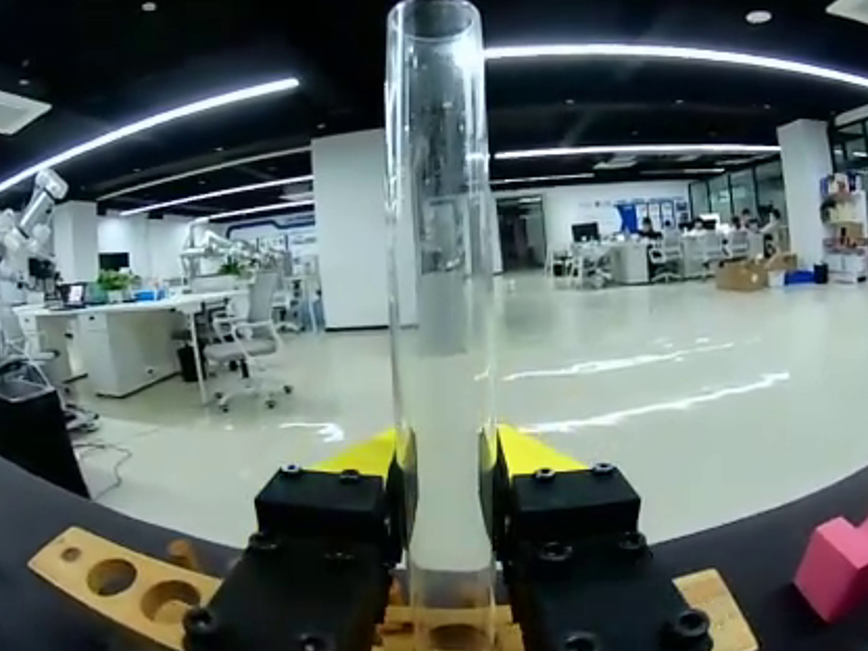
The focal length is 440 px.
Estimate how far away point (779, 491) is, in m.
1.20
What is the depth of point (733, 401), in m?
2.07
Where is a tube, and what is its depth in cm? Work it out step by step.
Pixel: (439, 218)
Edges: (391, 337), (491, 336)
Size in pixels = √((491 − 391)² + (337 − 336)²) = 100 px
Physical size ≈ 2.3 cm
Depth = focal length × physical size ÷ size in pixels = 440 × 2.3 ÷ 100 = 10.1 cm
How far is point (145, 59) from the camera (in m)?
2.59
